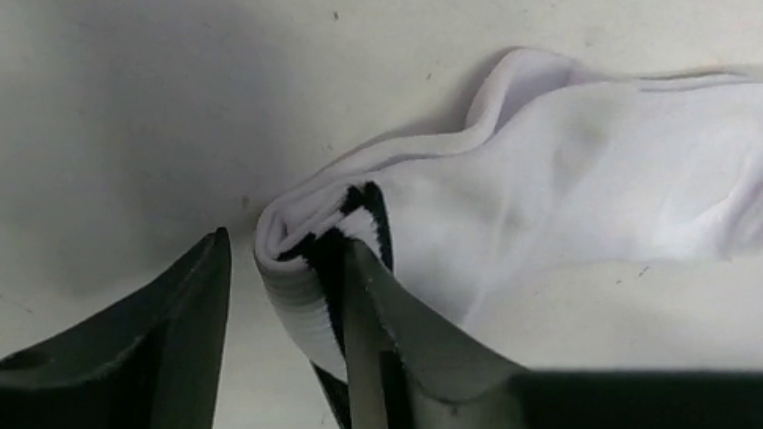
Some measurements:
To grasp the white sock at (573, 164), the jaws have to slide right.
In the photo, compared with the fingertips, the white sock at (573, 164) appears higher.
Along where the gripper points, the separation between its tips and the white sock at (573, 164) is 0.049 metres.
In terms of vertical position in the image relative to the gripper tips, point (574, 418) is further down.
